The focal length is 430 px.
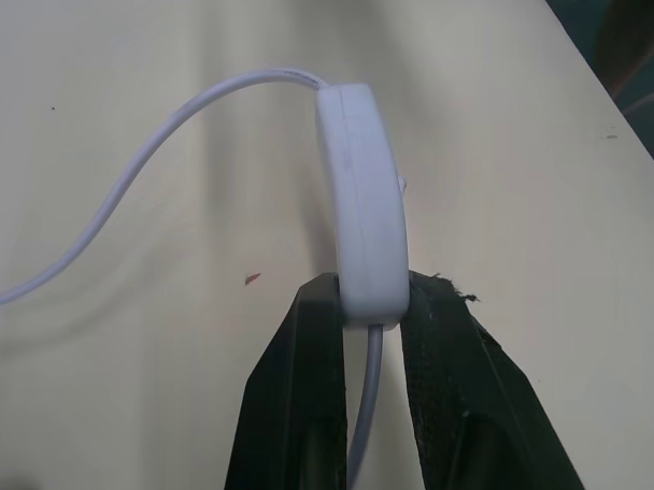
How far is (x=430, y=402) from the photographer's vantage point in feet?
0.23

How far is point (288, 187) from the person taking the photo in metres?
0.18

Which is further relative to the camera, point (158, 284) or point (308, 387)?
point (158, 284)

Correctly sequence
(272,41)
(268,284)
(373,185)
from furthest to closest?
(272,41) > (268,284) > (373,185)

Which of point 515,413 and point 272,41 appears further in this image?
point 272,41

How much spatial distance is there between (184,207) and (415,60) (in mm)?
127

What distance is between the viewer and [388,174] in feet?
0.27

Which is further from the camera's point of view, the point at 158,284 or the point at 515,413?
the point at 158,284

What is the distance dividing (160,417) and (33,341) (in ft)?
0.20

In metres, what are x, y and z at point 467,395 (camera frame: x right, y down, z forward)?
(0.021, 0.022, 0.062)

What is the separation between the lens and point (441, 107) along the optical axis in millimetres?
186

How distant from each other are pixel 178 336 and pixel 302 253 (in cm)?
5.4

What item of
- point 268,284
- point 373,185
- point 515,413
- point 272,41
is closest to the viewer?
point 515,413

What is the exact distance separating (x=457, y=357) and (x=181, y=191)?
14.9 cm

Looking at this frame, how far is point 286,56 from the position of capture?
0.21m

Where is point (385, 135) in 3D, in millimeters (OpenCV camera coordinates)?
(12, -23, 87)

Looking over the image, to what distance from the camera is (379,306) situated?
0.252 feet

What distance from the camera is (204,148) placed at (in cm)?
19.2

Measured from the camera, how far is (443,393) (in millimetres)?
65

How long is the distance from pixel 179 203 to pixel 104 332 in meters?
0.06

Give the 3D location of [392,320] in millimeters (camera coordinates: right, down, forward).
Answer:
(12, 14, 79)

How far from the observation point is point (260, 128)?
194mm
